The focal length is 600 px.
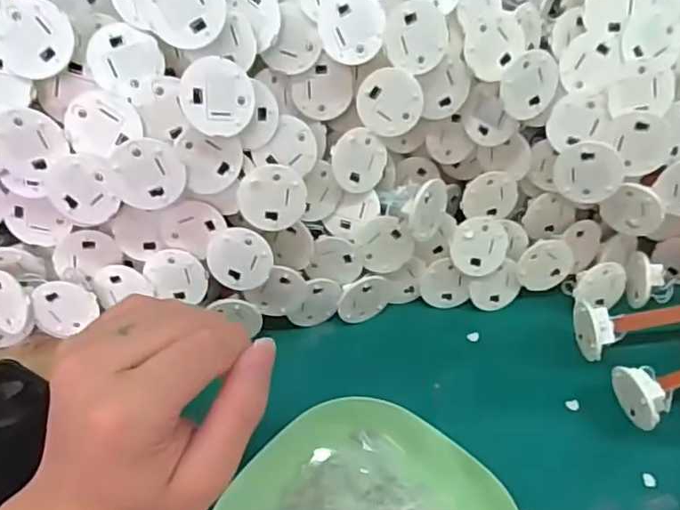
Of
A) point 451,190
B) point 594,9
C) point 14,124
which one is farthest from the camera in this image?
point 451,190

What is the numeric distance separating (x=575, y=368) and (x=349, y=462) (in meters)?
0.163

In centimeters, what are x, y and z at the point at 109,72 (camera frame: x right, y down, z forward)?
(-12.4, -9.7, 32.8)

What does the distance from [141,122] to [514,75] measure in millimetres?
212

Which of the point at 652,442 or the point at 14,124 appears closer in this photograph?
the point at 14,124

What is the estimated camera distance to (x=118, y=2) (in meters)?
0.326

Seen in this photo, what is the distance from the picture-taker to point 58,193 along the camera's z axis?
1.064 feet

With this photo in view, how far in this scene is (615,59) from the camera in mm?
366

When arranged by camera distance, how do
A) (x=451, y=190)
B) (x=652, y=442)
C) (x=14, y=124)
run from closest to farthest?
(x=14, y=124) → (x=652, y=442) → (x=451, y=190)

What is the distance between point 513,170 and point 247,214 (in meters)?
0.181

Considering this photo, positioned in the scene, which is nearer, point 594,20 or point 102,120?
point 102,120

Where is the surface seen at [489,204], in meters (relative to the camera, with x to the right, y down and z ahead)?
(0.102, -0.034, 0.410)

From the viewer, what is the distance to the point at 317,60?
373 mm

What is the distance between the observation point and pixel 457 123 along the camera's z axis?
0.405 meters

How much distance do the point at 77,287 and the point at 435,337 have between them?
229 mm

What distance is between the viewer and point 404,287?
411mm

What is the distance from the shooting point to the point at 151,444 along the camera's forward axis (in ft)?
0.695

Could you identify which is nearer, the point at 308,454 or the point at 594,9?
the point at 308,454

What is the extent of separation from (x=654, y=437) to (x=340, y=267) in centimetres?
21.9

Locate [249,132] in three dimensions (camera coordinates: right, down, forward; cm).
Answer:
(-5.1, -6.9, 34.5)

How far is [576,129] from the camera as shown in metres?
0.374

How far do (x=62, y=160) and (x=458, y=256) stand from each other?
242mm

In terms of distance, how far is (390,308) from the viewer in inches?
16.41
